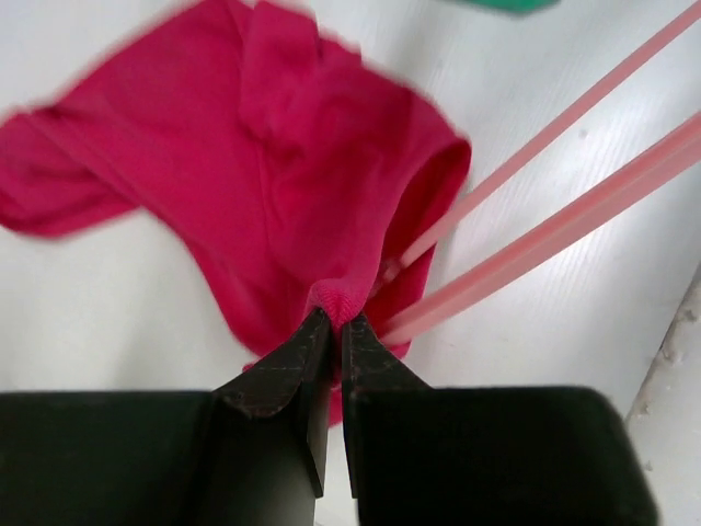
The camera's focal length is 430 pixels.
**Question:** Pick the nearer of the spot at (668,448) and the spot at (69,332).
Options: the spot at (69,332) | the spot at (668,448)
**Answer:** the spot at (668,448)

**Question:** the depth at the spot at (35,271)?
Options: 0.216 metres | 0.406 metres
**Answer:** 0.406 metres

**Question:** Where along the depth axis is the spot at (669,425), counting from the camera?
Options: 0.157 metres | 0.325 metres
**Answer:** 0.325 metres

**Question:** dist the spot at (35,271) to the spot at (668,448)?
Options: 0.569 metres | 0.263 metres
**Answer:** 0.569 metres

